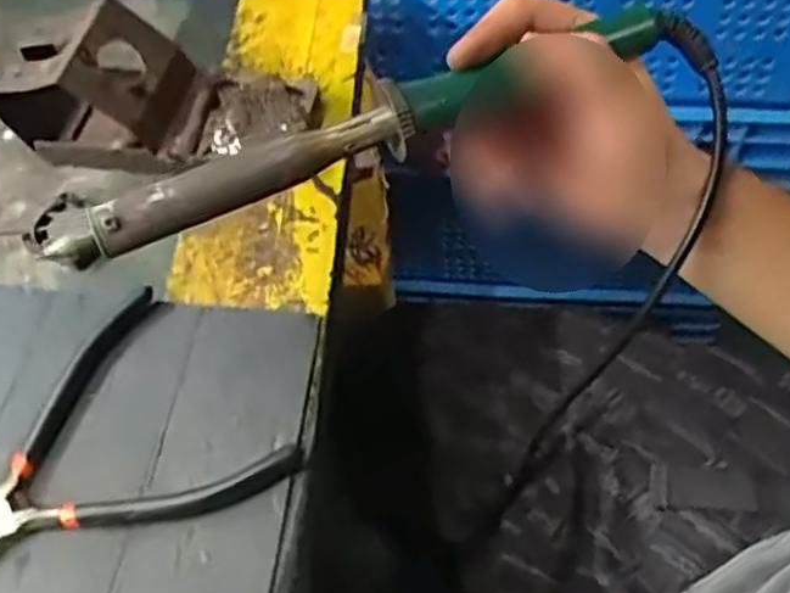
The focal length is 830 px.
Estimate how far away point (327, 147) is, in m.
0.33
